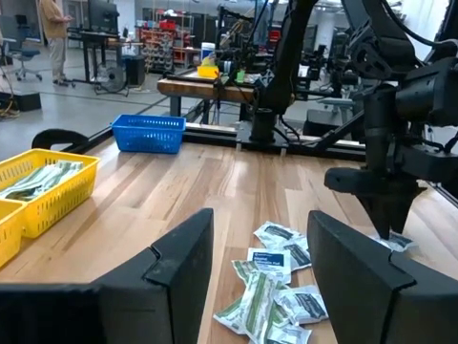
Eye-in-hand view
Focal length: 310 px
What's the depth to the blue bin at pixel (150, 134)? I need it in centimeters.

Depth: 65.9 cm.

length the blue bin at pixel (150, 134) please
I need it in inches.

Best guess, 5.6 in.

